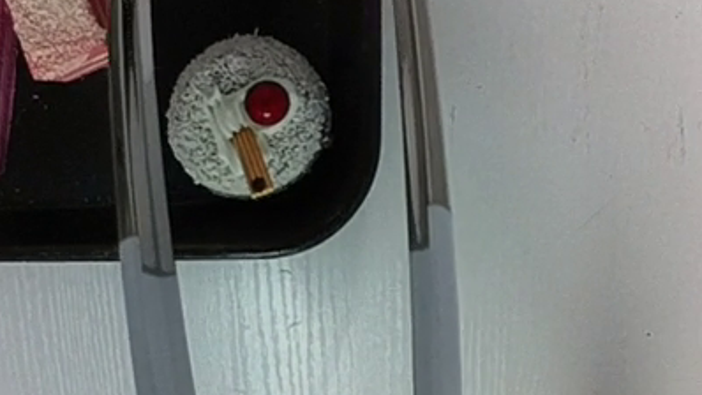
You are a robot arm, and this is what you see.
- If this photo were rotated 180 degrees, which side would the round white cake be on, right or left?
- right
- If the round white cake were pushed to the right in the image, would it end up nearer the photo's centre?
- yes
